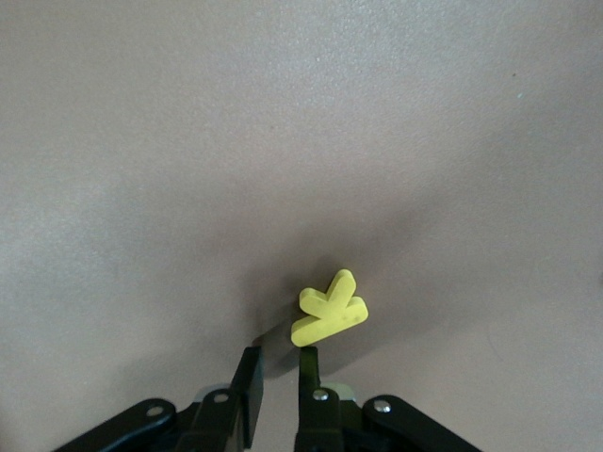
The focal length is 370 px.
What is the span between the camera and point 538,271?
15.5 centimetres

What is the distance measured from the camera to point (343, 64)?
0.13 meters

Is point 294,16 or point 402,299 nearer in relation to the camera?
point 294,16

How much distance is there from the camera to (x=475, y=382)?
0.548ft

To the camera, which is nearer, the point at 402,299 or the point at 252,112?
the point at 252,112

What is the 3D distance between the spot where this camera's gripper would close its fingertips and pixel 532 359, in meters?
0.12

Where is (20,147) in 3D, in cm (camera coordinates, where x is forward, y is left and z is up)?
(13.5, 10.6, 3.1)

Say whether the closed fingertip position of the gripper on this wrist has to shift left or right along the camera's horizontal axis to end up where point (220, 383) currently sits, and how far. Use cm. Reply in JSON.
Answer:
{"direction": "left", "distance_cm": 2.7}

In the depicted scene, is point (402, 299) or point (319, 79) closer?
point (319, 79)

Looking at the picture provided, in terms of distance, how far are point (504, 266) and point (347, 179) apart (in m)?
0.08

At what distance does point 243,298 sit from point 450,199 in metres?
0.09

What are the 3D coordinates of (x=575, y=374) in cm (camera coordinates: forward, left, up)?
(16.8, -12.6, -6.7)

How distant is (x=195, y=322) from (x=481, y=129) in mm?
139

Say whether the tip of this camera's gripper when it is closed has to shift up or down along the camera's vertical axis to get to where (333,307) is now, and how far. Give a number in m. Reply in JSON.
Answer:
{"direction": "up", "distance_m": 0.032}

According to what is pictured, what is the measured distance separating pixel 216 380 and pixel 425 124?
0.455 ft

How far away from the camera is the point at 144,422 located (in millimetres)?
103

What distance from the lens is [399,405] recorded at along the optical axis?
109 millimetres

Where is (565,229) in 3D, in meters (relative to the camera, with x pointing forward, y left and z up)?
(0.150, -0.109, 0.000)

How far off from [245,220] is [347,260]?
0.04m

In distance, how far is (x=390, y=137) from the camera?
0.14 meters

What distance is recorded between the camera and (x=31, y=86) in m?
0.13

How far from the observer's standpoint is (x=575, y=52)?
0.13 metres

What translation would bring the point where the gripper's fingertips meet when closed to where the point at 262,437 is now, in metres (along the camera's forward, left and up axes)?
(0.006, 0.009, -0.035)

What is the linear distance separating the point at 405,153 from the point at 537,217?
0.06m

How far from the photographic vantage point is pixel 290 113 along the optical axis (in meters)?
0.14
